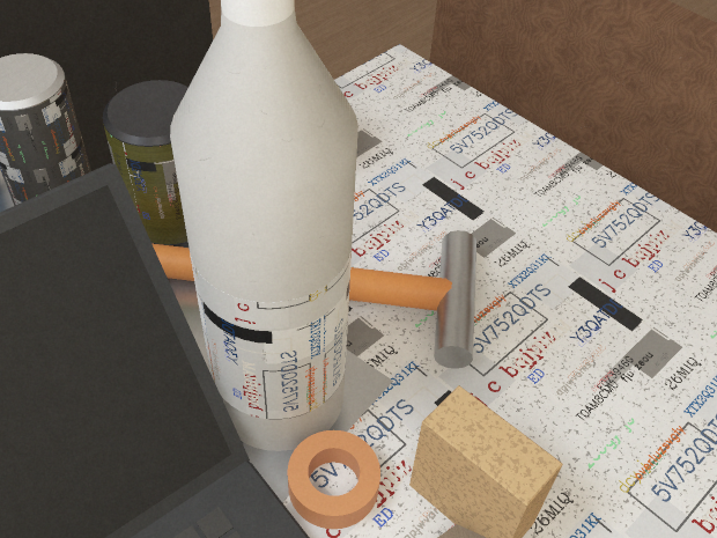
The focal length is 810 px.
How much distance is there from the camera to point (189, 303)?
0.601m

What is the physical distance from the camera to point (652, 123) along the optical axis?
2.444 ft

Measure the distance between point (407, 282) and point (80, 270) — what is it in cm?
24.4

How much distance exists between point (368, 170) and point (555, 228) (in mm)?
166

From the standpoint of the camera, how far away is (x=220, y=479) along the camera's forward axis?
0.498 meters

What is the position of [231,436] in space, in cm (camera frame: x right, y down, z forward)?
(-7.8, 10.4, 49.9)

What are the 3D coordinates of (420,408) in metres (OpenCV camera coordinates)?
(0.042, 0.095, 0.552)

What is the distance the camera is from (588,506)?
1.678 ft

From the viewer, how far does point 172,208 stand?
1.984 ft

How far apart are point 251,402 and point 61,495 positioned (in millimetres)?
117

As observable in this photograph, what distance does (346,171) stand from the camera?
37.3cm

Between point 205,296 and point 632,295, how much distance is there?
1.149ft

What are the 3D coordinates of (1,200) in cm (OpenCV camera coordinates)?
(-29.7, -5.7, 66.3)

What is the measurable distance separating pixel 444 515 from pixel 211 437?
0.151 meters

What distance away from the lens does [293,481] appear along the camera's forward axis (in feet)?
1.612

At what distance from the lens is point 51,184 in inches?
24.21

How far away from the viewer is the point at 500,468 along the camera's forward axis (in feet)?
1.434
